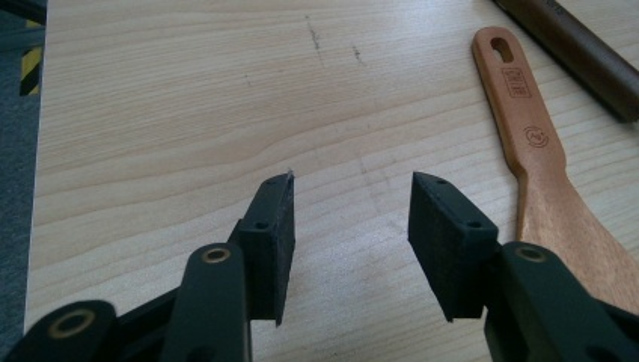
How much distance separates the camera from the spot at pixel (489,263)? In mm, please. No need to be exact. 73 millimetres
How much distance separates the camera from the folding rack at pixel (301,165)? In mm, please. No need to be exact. not in frame
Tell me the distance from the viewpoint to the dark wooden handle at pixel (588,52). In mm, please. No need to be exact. 172 millimetres
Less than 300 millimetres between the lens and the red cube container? not in frame
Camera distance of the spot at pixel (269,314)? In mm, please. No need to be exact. 76 millimetres
